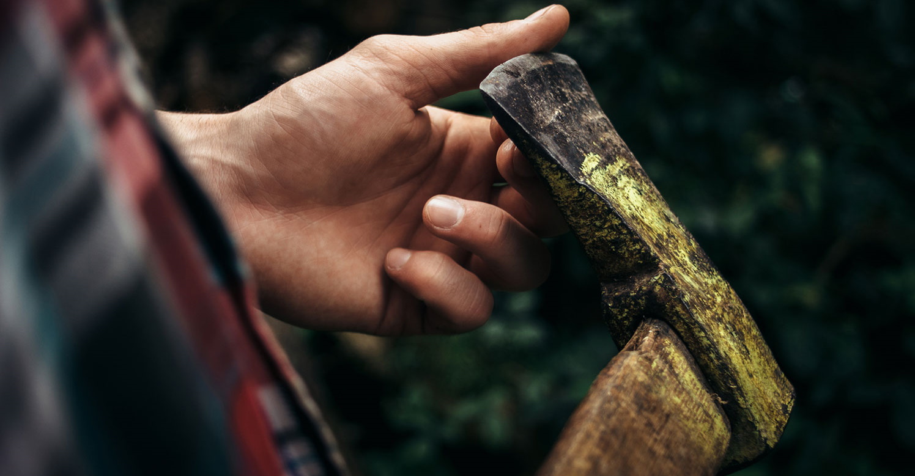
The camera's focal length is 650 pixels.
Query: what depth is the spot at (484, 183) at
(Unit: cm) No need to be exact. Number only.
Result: 31
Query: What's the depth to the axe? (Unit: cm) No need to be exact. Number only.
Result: 21
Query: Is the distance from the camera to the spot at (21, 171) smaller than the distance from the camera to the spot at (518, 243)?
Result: yes
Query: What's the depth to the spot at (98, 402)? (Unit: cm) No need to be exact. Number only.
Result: 11
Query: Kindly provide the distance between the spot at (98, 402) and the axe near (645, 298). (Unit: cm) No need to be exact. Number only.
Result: 16
